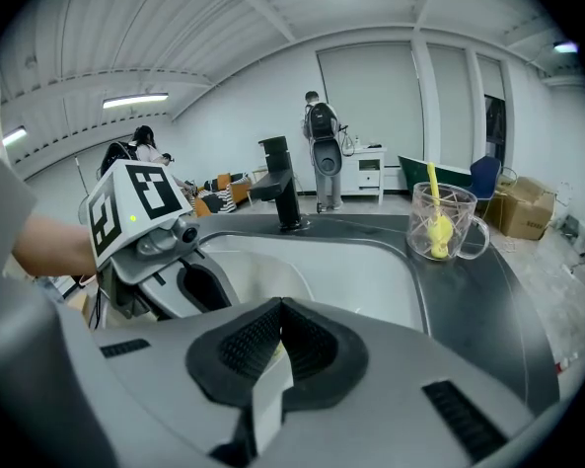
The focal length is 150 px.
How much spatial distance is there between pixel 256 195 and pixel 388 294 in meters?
0.23

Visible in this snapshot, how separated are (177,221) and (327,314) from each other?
5.93 inches

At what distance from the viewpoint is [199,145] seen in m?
3.06

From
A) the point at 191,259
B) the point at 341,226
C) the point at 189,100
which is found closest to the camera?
the point at 191,259

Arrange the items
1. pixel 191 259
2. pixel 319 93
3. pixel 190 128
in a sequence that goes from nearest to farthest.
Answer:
pixel 191 259 → pixel 319 93 → pixel 190 128

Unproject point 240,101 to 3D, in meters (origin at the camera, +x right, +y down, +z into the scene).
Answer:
(-1.023, -2.675, 2.261)

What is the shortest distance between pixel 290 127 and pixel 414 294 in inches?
115.59

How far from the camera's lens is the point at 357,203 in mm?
2163

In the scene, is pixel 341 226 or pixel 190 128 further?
pixel 190 128

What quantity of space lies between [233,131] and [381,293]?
362.2 cm

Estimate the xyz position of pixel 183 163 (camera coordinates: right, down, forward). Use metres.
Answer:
(-3.167, -2.057, 3.468)

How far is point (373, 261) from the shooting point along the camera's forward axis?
232 millimetres

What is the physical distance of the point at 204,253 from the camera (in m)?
0.17

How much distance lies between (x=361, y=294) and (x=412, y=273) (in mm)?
79

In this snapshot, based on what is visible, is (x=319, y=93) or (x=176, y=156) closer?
(x=319, y=93)

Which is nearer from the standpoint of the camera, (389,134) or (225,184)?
(389,134)

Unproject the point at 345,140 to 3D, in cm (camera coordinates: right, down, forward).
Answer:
(90.6, -154.0, 216.4)

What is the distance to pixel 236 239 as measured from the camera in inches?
14.39

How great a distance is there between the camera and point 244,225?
0.39 meters

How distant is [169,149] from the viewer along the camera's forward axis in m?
3.07

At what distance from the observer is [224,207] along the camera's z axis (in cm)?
290.8

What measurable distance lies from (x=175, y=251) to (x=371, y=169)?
2.38 meters

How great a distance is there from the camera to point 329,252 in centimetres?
27.1
